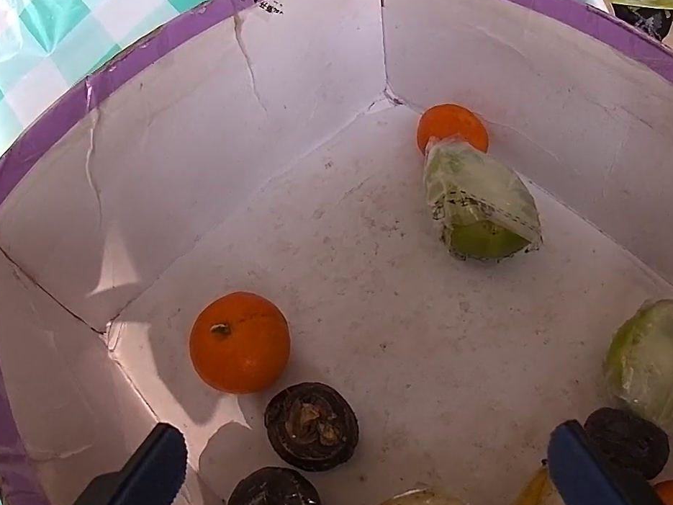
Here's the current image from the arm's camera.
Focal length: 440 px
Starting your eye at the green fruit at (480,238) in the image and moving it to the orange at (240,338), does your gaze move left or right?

left

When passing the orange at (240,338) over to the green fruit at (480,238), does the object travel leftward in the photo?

no

